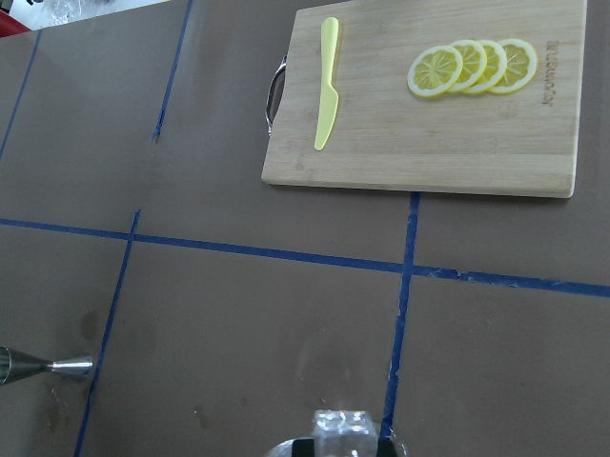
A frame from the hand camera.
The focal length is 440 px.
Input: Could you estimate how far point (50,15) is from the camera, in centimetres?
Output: About 106.4 centimetres.
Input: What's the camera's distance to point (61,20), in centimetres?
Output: About 103.5 centimetres.
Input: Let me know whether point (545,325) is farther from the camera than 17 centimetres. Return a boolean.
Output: True
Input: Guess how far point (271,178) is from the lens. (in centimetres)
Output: About 53.2 centimetres.
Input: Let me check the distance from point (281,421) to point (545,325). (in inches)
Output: About 10.9 inches.
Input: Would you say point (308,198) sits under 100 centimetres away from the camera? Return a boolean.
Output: True
